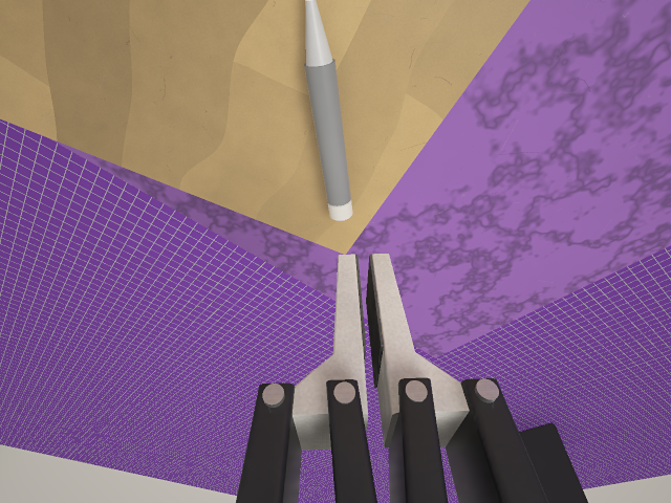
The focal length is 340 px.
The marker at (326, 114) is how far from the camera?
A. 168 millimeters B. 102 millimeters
A. 168 millimeters
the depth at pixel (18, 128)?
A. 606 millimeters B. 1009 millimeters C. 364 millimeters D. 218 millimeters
B. 1009 millimeters
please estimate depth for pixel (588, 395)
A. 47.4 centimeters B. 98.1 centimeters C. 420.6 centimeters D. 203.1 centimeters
D. 203.1 centimeters
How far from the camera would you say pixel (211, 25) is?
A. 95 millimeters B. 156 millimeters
B. 156 millimeters
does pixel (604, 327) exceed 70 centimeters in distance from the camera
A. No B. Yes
B. Yes
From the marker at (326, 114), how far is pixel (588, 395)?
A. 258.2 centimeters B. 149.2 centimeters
A. 258.2 centimeters
